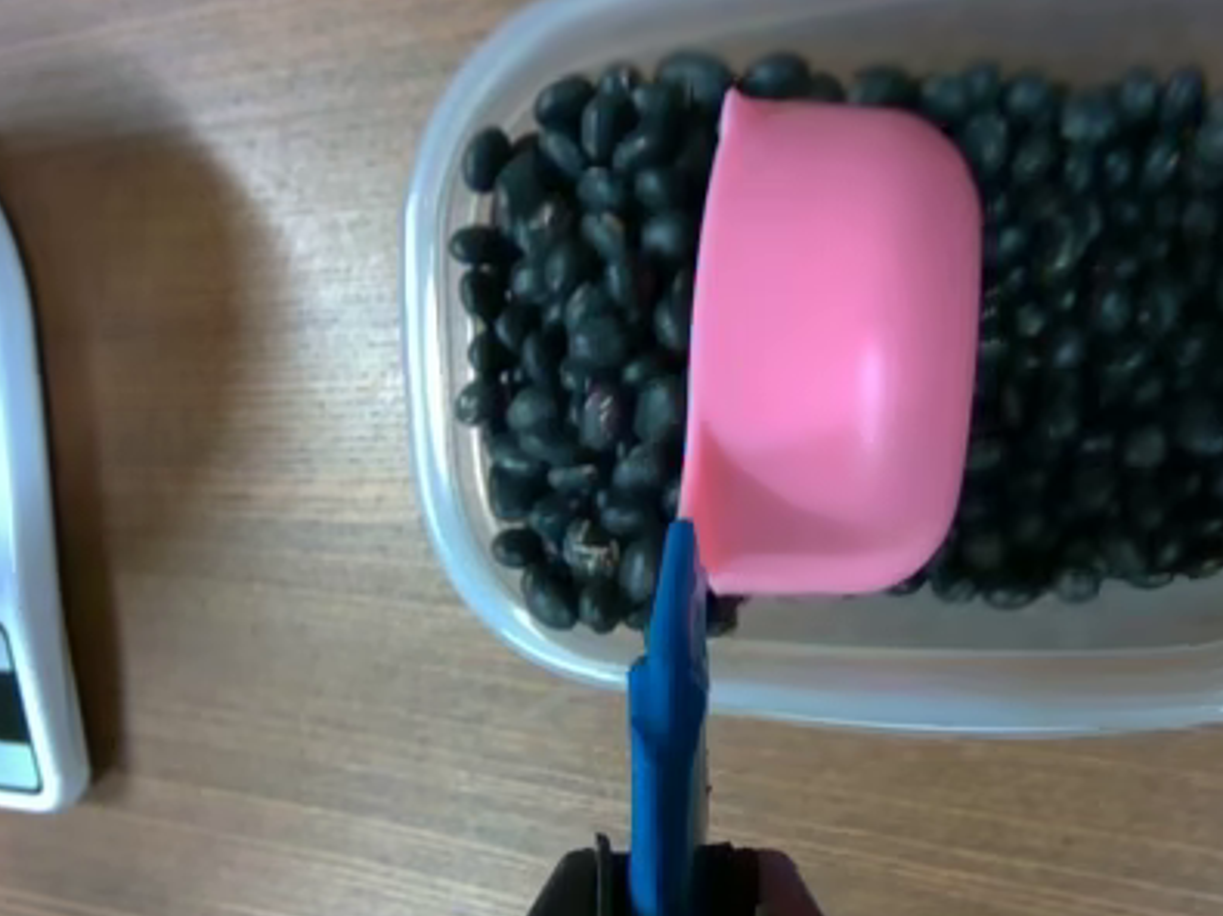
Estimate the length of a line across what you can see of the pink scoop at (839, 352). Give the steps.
Actual size ≈ 3.7 cm
Opposite edges: (691, 340), (974, 363)
Size in the image = √((974 - 691)² + (363 - 340)²) = 284 px
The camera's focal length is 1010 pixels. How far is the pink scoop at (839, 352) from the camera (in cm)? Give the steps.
Distance = focal length · actual size / size in the image = 1010 · 3.7 / 284 = 13.2 cm
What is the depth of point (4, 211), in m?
0.301
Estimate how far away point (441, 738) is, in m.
0.270
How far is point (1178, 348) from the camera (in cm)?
17.2
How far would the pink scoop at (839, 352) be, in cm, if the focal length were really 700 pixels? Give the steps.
Distance = focal length · actual size / size in the image = 700 · 3.7 / 284 = 9.1 cm
